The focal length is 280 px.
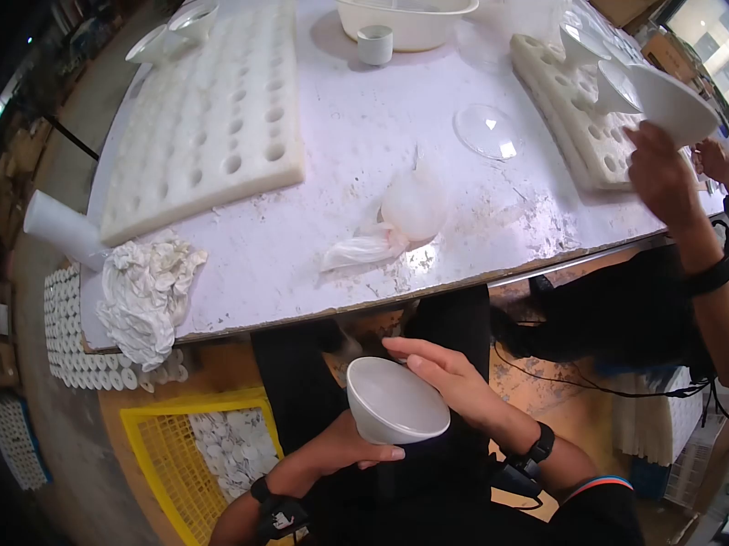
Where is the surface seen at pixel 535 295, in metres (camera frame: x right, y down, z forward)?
(0.742, 0.101, 1.068)

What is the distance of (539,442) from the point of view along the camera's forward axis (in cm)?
21.9

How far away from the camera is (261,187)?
32.4 cm

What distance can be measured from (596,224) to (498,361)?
32.37 inches

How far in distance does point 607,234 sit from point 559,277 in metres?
0.91

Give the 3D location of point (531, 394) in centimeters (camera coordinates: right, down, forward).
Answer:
(72.0, 53.9, 99.7)

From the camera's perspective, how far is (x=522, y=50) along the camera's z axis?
348 millimetres

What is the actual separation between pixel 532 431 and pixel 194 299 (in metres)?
0.44

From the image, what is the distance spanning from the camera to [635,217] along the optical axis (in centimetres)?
34.6

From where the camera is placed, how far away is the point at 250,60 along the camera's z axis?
36.3 centimetres

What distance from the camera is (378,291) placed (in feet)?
1.06

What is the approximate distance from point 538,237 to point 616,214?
0.21 m

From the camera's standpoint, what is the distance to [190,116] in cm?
33.8

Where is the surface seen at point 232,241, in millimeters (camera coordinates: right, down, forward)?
(-173, -41, 338)

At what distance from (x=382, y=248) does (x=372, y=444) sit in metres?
0.21

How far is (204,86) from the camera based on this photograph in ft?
1.15

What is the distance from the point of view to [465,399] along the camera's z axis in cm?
23.6

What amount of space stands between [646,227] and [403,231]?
0.52 metres
